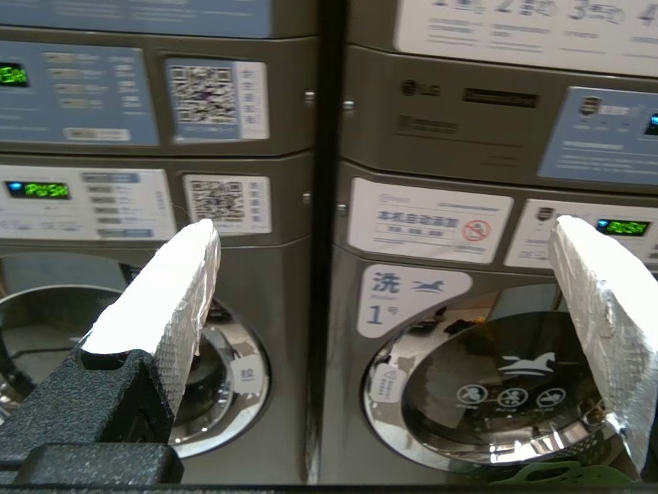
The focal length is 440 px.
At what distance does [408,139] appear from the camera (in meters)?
0.494

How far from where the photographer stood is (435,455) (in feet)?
2.931

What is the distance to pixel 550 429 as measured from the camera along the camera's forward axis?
862 mm

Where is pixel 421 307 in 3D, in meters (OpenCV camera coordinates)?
(0.137, 0.088, 0.652)

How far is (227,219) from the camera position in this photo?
58.8cm

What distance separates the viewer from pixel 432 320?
2.206 ft

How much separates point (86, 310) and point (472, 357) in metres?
0.614

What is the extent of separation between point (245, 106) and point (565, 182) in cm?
37.3

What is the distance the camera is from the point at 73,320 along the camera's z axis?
2.340 feet

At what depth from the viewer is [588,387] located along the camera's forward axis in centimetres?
79.3

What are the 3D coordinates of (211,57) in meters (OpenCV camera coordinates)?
(-0.117, -0.191, 0.460)

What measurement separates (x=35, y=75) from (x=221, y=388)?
1.875 feet

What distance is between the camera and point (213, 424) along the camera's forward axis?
2.888ft

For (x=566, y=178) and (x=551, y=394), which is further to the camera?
(x=551, y=394)

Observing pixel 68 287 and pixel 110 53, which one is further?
pixel 68 287

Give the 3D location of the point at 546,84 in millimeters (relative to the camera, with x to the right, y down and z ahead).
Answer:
(220, -163, 440)

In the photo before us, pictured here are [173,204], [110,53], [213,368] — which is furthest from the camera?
[213,368]

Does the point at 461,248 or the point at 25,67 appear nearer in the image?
the point at 25,67

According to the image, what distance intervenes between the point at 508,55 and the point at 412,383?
54.5cm

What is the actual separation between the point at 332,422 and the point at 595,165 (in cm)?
66.6

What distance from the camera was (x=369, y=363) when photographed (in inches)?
29.37

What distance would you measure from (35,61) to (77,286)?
0.327m

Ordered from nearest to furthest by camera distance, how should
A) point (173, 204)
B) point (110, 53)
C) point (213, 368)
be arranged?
point (110, 53)
point (173, 204)
point (213, 368)
